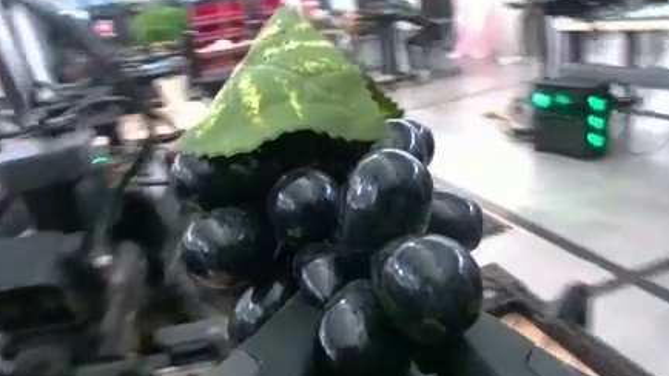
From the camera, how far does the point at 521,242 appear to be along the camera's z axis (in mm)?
2334

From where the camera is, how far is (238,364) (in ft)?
0.217

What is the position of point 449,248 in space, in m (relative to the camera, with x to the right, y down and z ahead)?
(0.019, 0.010, 0.082)

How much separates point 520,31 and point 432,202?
5.183 m

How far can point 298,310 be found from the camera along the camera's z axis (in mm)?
86

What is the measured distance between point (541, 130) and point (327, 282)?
12.093 feet

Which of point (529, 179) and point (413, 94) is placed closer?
point (529, 179)

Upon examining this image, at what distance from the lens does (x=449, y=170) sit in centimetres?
339.4

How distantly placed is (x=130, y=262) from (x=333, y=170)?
27.9cm

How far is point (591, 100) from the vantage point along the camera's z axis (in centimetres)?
323.8

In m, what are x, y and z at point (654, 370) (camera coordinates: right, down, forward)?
(0.963, 0.550, 1.469)

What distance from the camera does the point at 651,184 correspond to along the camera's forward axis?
2712 mm

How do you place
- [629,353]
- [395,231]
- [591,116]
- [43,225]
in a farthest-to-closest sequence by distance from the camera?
[591,116] > [629,353] > [43,225] > [395,231]

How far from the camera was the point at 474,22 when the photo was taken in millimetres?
4973

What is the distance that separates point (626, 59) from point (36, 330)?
3.867 metres

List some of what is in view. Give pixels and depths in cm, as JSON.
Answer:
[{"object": "dark grapes", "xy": [350, 275], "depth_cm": 9.3}]

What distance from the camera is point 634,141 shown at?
3406 mm

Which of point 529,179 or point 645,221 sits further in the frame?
point 529,179
